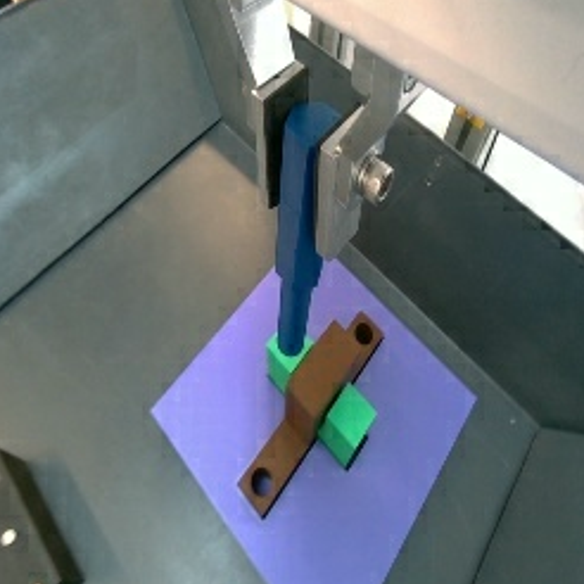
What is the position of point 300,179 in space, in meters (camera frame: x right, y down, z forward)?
(0.003, -0.030, 0.131)

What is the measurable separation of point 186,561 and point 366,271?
1.058ft

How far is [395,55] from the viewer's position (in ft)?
0.242

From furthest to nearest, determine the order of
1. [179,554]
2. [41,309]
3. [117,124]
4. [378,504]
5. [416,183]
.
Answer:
[117,124] → [41,309] → [416,183] → [179,554] → [378,504]

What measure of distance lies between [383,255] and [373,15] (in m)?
0.416

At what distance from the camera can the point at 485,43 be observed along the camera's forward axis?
6.1 centimetres

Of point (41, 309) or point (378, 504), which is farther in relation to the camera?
point (41, 309)

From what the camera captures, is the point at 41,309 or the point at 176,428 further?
the point at 41,309

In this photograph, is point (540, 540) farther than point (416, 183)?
No

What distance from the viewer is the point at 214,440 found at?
34.7cm

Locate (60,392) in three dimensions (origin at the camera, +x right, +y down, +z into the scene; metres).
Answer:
(-0.261, 0.086, 0.413)

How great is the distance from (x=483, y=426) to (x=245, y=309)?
0.282m

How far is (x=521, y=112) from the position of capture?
6.2cm

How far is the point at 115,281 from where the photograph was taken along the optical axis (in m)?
0.469

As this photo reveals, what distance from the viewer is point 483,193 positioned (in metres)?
0.371

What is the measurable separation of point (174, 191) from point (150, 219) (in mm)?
47

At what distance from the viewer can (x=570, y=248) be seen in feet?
1.101

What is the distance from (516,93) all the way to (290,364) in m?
0.273

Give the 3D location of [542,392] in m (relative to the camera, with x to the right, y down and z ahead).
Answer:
(0.272, 0.082, 0.402)

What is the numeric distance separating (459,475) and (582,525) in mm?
103

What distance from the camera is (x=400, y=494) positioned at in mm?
336

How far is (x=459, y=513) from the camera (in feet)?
1.249

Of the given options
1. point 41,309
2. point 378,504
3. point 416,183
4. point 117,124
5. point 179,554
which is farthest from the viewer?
point 117,124
